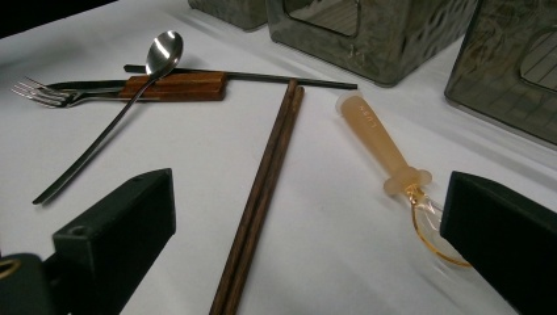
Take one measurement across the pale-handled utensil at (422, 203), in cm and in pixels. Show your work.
Real size ~ 12.7 cm
Endpoints: (344, 95), (468, 265)
Apparent size = sqrt((468 - 344)**2 + (265 - 95)**2) = 210 px
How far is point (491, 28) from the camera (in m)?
0.157
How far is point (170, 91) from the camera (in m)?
0.245
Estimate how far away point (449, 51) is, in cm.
24.4
